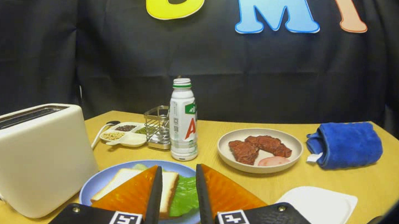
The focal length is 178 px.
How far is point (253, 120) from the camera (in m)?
0.647
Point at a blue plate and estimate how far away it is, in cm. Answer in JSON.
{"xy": [86, 195], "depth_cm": 20.4}
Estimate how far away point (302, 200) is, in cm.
16.0
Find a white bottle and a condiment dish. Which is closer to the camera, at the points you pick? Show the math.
White bottle: at (183, 119), depth: about 36.6 cm
Condiment dish: at (123, 133), depth: about 51.1 cm
Compare the depths: 36.6 < 51.1
Answer: white bottle
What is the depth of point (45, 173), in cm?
17.2
